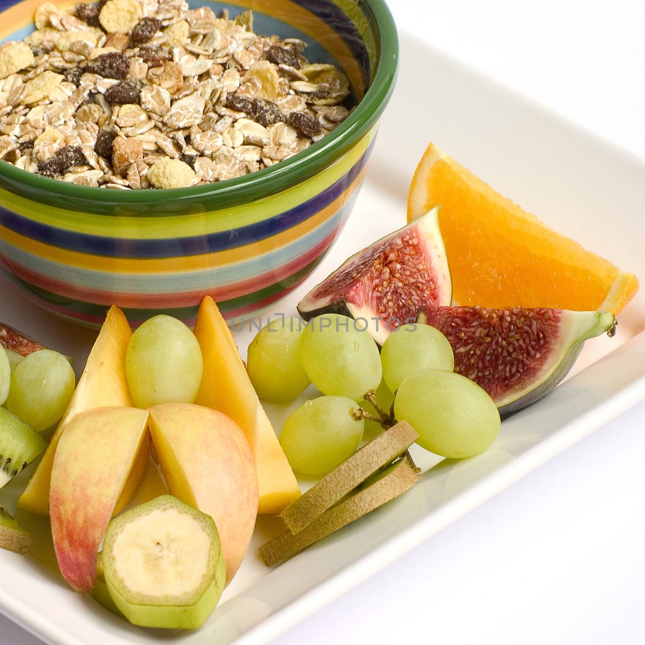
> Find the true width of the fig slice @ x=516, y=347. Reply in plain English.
Around 3.0 cm, I'd say.
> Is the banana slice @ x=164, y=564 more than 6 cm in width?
no
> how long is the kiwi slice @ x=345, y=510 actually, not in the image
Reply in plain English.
It comes to about 4.5 cm.
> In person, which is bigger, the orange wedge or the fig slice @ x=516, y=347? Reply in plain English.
The orange wedge, by longest dimension.
